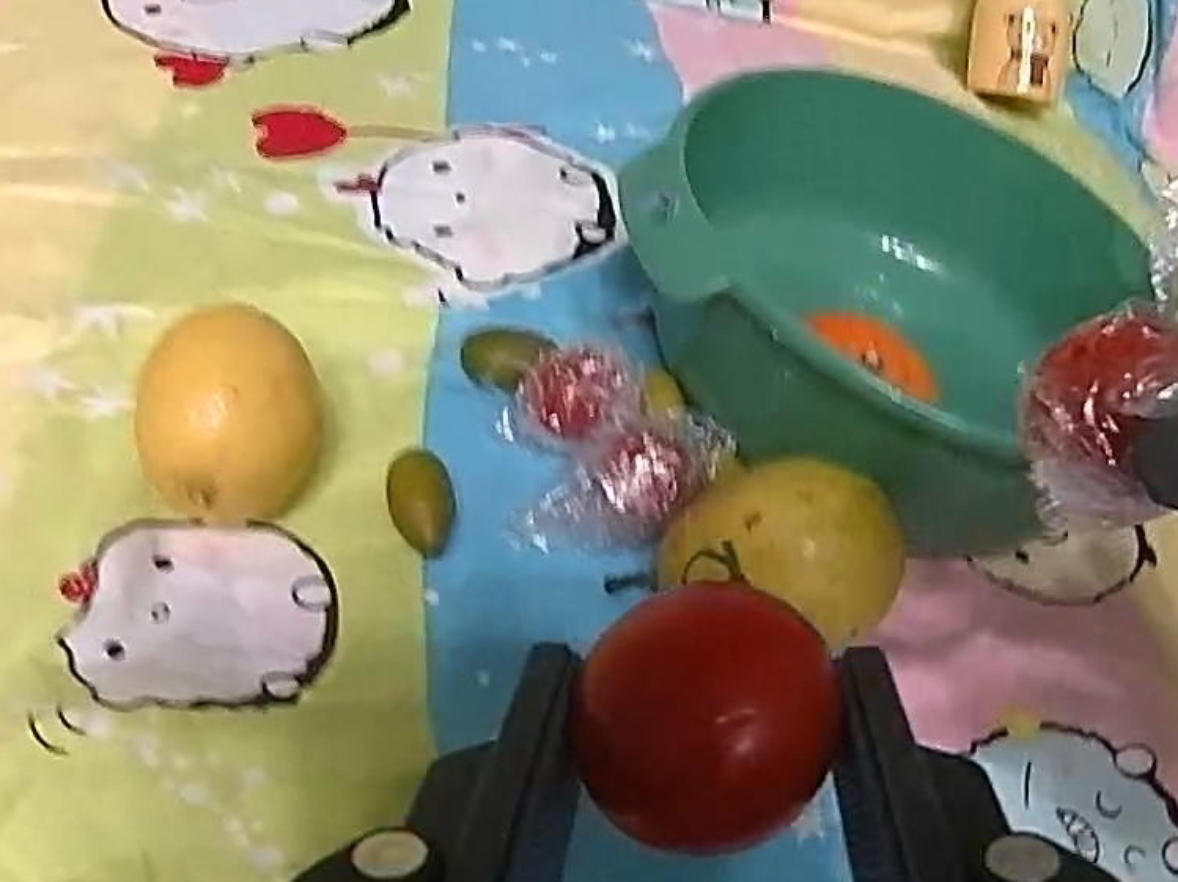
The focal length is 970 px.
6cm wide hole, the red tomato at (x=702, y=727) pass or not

Yep

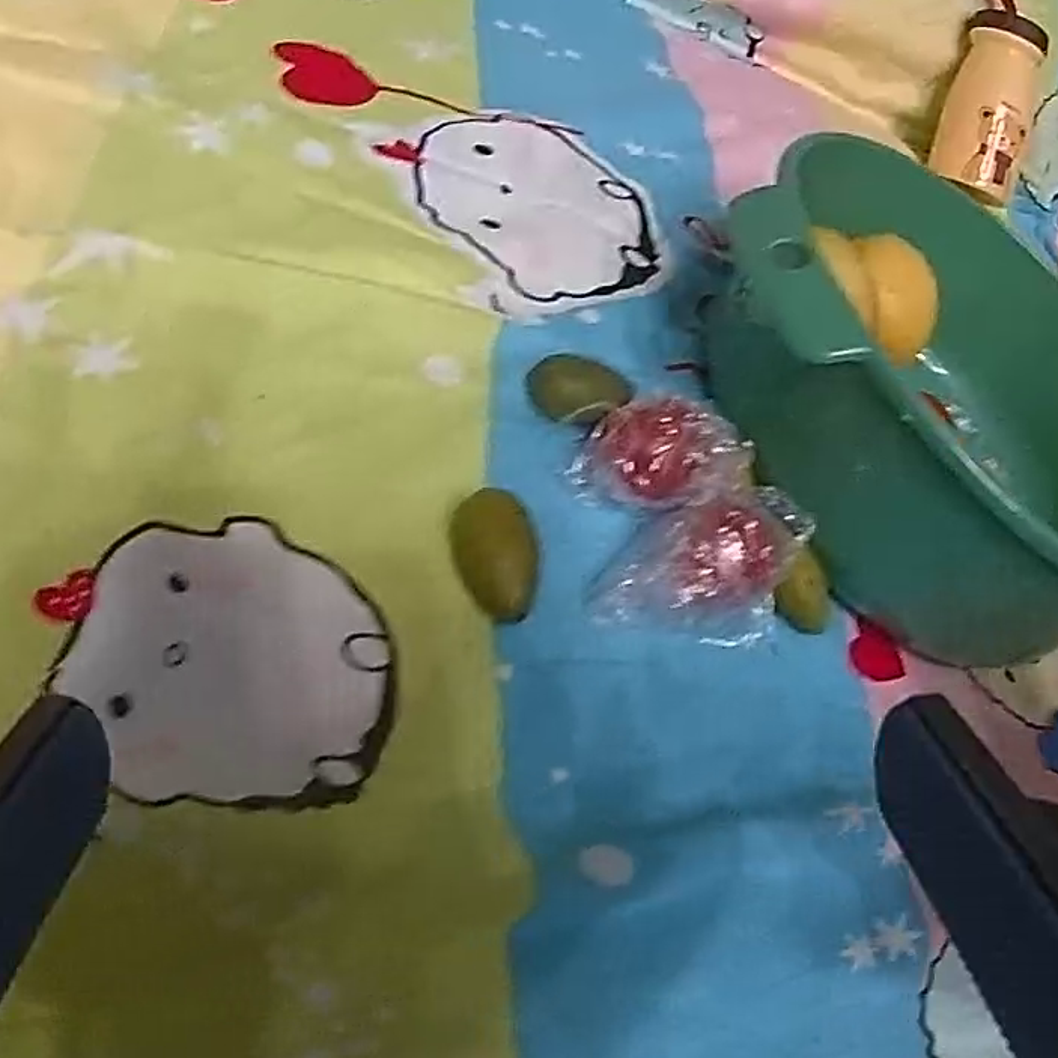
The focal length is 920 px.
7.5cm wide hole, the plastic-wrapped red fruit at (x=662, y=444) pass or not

Yep

